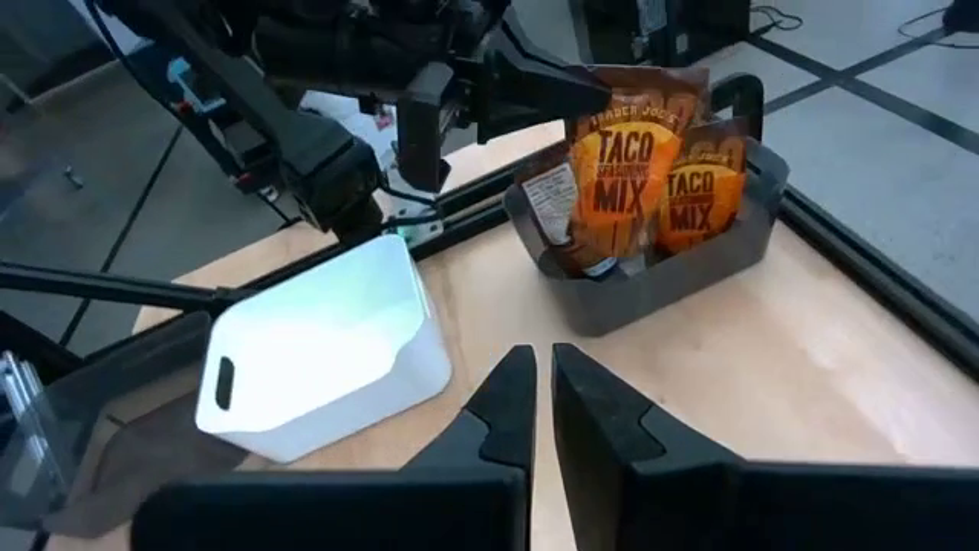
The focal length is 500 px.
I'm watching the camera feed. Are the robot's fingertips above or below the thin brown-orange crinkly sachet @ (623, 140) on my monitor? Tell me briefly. In the photo, the robot's fingertips are below the thin brown-orange crinkly sachet @ (623, 140).
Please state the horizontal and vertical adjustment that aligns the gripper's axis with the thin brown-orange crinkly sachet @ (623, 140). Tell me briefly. You'd go 6.8 cm to the right and 2.9 cm up.
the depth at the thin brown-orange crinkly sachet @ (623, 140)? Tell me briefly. I'd say 29.8 cm.
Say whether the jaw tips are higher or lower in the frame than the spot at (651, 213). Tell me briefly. The jaw tips are lower in the frame.
